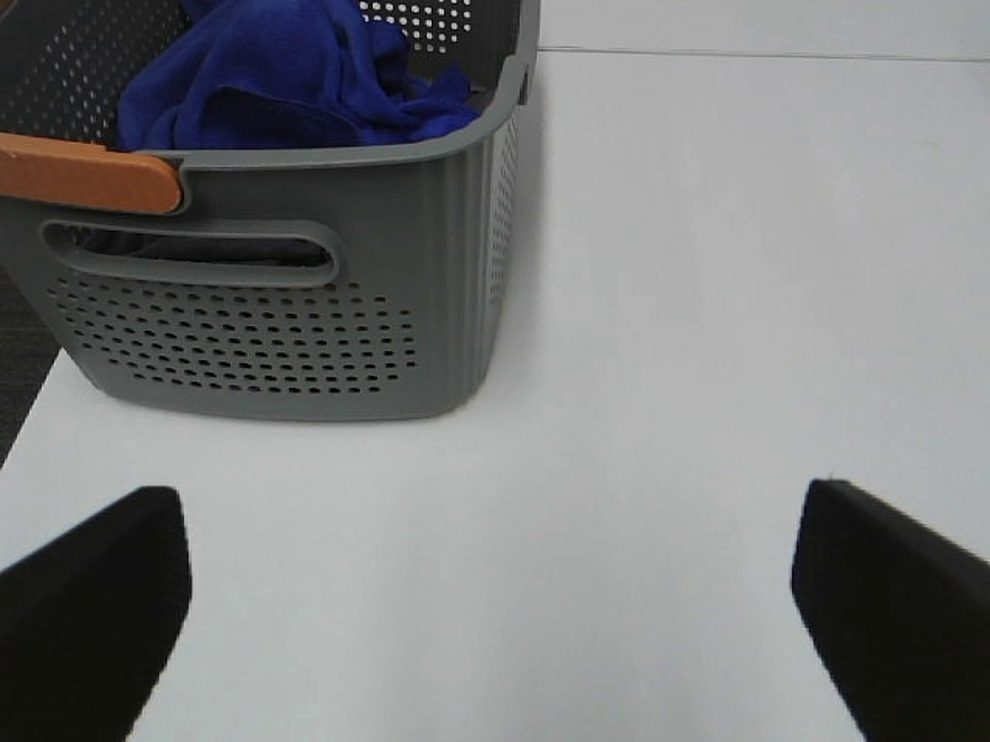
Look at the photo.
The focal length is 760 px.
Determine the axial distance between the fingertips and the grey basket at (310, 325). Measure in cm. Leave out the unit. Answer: 23.2
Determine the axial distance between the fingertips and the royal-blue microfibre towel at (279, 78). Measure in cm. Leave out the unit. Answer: 41.2
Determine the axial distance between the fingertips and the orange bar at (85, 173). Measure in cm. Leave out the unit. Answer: 17.7
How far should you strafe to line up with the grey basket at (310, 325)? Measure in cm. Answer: 8.1 to the left
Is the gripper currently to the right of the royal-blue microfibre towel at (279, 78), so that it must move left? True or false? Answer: True.
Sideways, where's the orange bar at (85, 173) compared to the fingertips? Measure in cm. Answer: 14.2 to the left
